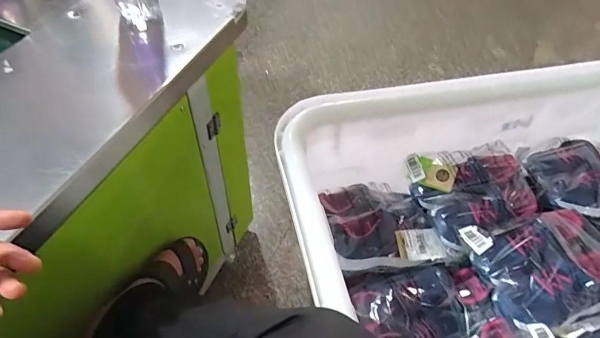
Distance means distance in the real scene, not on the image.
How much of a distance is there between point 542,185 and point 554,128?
0.127 m

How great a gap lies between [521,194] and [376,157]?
0.251 meters

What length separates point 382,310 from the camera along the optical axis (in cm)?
60.1

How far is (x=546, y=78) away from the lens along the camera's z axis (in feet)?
2.261

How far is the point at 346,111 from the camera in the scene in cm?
63.2

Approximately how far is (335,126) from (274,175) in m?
0.720

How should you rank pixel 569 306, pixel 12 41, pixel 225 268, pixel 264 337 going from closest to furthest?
pixel 264 337
pixel 569 306
pixel 12 41
pixel 225 268

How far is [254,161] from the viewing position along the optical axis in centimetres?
137.0

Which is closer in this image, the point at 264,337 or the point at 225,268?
the point at 264,337

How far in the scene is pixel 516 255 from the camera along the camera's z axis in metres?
0.616

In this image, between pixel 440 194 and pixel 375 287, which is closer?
pixel 375 287

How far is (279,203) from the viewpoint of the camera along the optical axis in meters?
1.259

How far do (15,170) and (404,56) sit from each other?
160.8cm

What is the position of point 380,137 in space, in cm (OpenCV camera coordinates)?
(13.4, -5.3, 67.7)

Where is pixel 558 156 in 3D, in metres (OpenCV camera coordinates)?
(0.481, -0.023, 0.753)

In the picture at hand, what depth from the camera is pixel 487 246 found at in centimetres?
62.4

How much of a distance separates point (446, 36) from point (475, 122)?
1264 millimetres

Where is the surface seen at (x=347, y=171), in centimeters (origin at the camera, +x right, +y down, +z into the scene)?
(8.4, 0.4, 71.5)

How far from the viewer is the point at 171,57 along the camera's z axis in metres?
0.592

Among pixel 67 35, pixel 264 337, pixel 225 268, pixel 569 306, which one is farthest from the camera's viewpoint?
pixel 225 268

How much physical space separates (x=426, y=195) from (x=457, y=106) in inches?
6.51

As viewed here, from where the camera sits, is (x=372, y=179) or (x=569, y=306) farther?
(x=372, y=179)

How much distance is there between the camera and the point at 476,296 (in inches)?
25.96
